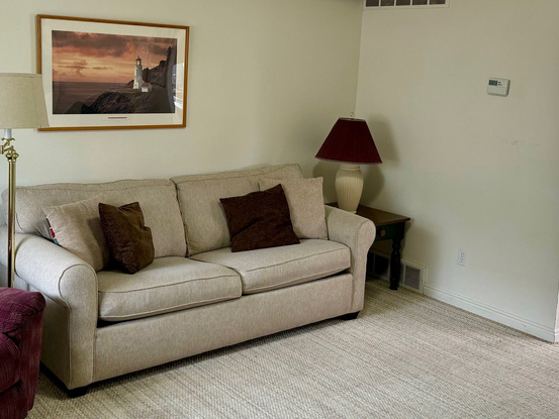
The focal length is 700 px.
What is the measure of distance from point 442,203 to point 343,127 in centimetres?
86

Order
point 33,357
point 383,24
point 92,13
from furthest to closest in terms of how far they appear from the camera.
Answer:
point 383,24 > point 92,13 > point 33,357

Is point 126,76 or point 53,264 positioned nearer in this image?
point 53,264

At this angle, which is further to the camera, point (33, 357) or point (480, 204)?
point (480, 204)

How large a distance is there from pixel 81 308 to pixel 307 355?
1322mm

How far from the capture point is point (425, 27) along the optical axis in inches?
188

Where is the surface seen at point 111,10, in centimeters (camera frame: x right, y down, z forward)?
(-100, -119, 410)

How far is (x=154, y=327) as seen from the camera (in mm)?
3512

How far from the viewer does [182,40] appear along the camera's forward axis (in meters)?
4.42

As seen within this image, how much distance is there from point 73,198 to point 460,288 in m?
2.62

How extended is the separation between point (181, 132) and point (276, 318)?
1399mm

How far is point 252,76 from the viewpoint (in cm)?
482

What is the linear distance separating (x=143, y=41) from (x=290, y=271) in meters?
1.67

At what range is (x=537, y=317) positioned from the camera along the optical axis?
4.38 meters

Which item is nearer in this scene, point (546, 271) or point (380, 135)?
point (546, 271)

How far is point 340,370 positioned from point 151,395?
1007 mm

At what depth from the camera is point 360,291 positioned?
444 cm

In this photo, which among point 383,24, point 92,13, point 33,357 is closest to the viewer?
point 33,357

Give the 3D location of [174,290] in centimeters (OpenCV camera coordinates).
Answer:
(-53, 41, 355)

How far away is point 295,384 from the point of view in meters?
3.58

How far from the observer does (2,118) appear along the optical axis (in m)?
3.06

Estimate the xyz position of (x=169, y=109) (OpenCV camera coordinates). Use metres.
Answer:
(-0.71, -0.65, 4.46)

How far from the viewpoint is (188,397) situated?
3.40 meters
